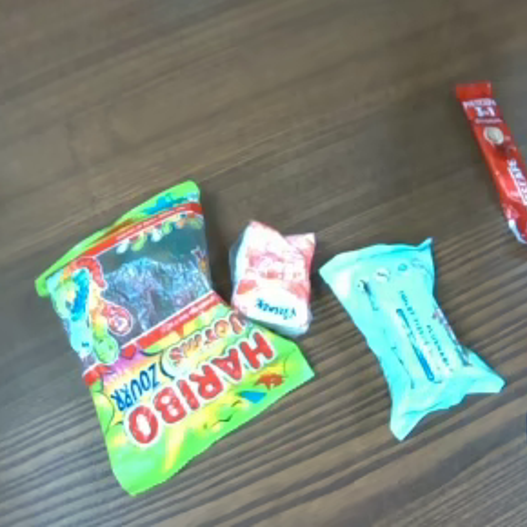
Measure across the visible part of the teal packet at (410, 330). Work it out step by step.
Real size: about 11.6 cm
Opposite edges: (369, 248), (448, 407)
Size in pixels = sqrt((448 - 369)^2 + (407 - 248)^2) = 178 px
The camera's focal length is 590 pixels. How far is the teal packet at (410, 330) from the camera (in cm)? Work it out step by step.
Depth = focal length * real size / size in pixels = 590 * 11.6 / 178 = 38.4 cm
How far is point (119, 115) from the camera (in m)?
0.506
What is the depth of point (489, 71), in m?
0.515
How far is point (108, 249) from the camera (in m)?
0.409
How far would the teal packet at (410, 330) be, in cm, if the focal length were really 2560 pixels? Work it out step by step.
Depth = focal length * real size / size in pixels = 2560 * 11.6 / 178 = 166.8 cm
